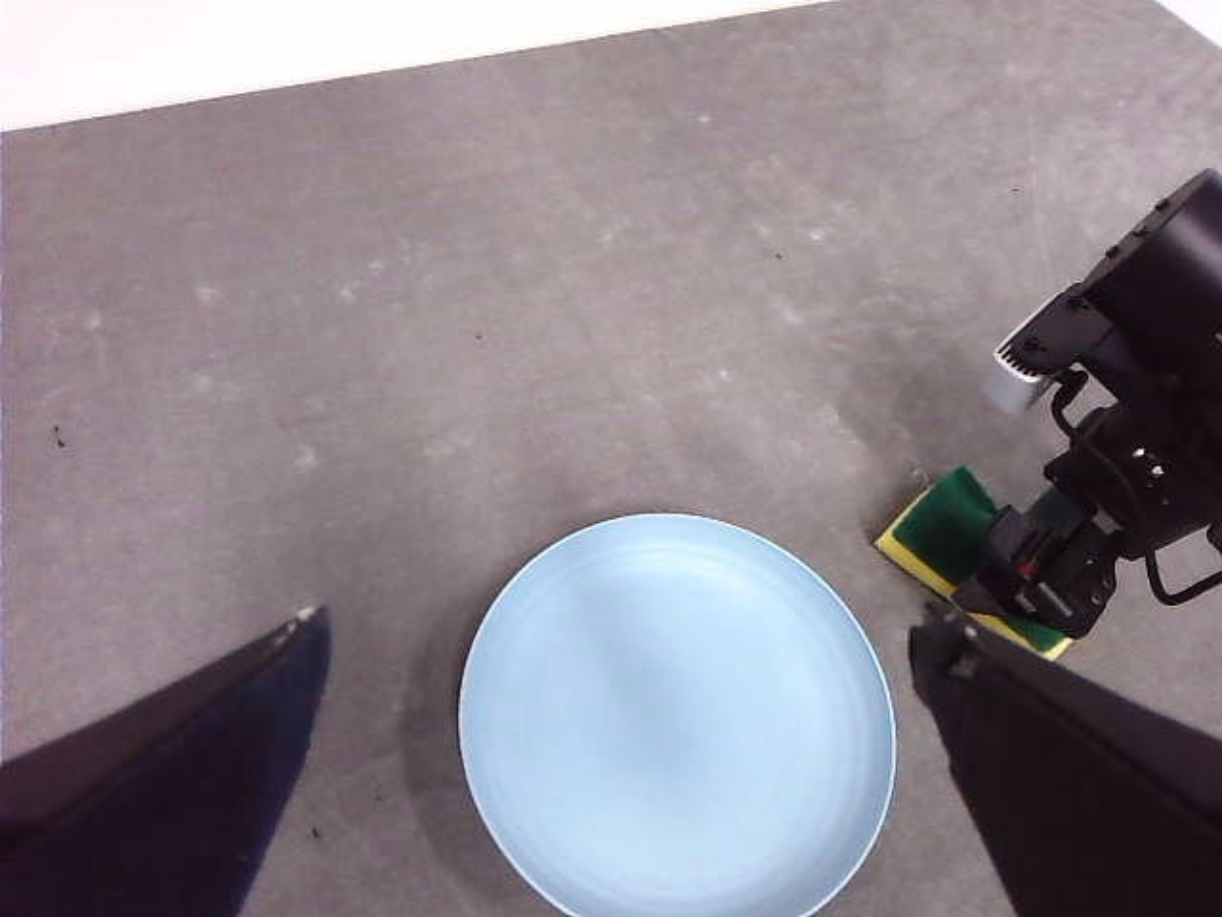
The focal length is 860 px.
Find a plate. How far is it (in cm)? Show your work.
Position in the image: (680, 715)
Opposite edges: (459, 715), (894, 715)
Size in the image = 894 - 459 = 435 px
True size ≈ 20.5 cm
Distance from the camera = focal length · true size / size in the image = 860 · 20.5 / 435 = 40.5 cm
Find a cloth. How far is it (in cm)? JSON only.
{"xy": [944, 528], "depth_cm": 46.8}
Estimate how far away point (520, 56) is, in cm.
74.2
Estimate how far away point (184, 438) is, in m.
0.487
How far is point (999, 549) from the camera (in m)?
0.417
